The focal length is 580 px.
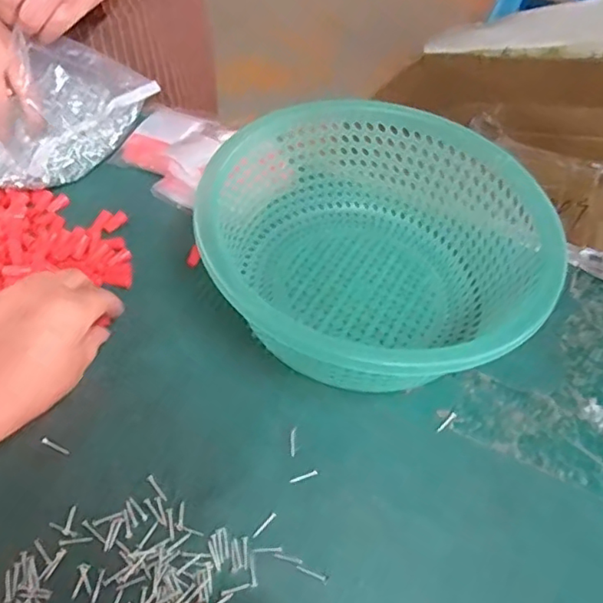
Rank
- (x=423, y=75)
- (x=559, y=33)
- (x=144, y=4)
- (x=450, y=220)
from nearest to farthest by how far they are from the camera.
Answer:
1. (x=450, y=220)
2. (x=144, y=4)
3. (x=559, y=33)
4. (x=423, y=75)

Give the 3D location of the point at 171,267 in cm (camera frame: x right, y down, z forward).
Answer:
(-11.8, -3.1, 52.4)

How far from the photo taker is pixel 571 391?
477 millimetres

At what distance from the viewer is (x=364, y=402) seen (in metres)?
0.45

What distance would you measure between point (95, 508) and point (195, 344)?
144 millimetres

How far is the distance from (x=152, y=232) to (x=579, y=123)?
1093 mm

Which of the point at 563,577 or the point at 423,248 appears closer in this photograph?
the point at 563,577

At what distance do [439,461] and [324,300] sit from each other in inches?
6.52

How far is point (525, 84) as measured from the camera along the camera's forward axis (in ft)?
4.16

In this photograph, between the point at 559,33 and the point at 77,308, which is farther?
the point at 559,33

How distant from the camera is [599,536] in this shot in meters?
0.40

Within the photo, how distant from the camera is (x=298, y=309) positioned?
50.0 centimetres

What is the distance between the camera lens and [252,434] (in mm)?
428

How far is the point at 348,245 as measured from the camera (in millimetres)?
553

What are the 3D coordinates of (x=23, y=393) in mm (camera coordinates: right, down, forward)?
(-163, 54, 338)

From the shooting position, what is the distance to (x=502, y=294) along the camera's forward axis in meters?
0.49

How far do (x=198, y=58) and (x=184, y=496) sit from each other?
58.0 cm

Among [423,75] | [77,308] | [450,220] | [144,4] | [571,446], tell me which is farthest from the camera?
[423,75]

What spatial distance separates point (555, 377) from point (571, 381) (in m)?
0.01

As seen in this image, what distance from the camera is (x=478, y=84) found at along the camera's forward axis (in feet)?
4.27

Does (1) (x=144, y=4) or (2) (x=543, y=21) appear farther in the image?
(2) (x=543, y=21)

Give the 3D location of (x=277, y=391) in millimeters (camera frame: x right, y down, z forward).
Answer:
(-19, 70, 452)
